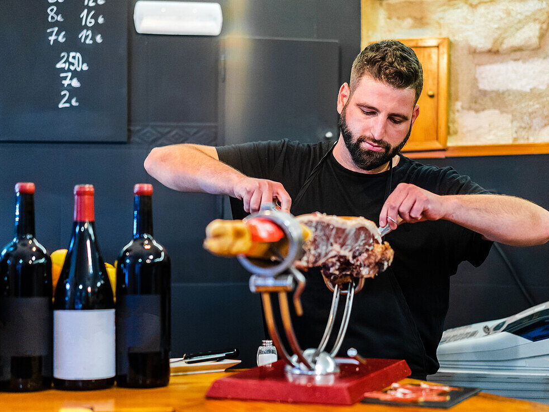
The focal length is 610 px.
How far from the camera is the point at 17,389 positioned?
3.34 ft

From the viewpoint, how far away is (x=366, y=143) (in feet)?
5.56

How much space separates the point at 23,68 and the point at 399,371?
2031 millimetres

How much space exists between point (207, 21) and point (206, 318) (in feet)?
4.01

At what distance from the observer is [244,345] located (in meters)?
2.51

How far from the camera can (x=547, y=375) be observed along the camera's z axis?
1.91 meters

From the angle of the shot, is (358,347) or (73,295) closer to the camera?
(73,295)

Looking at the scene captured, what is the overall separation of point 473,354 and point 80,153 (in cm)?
170

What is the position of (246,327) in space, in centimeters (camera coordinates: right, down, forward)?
(-12, 51, 253)

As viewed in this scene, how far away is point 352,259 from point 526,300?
1.71 metres

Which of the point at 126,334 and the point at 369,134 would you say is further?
the point at 369,134

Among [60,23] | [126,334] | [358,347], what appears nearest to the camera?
[126,334]

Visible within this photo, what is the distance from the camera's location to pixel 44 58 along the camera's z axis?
2.46 m

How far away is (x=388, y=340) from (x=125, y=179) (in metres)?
1.42

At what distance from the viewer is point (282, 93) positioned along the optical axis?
250cm

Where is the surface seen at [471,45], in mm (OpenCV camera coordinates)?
(827, -673, 2545)

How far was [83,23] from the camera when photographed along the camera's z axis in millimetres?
2463

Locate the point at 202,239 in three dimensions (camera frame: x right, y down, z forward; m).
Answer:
(-0.30, 0.14, 2.56)

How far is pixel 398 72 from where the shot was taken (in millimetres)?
1648

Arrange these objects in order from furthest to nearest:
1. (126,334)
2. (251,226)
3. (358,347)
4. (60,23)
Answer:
(60,23), (358,347), (126,334), (251,226)

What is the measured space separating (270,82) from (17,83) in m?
1.02

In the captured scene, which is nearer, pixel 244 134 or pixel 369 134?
pixel 369 134

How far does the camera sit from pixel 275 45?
251 centimetres
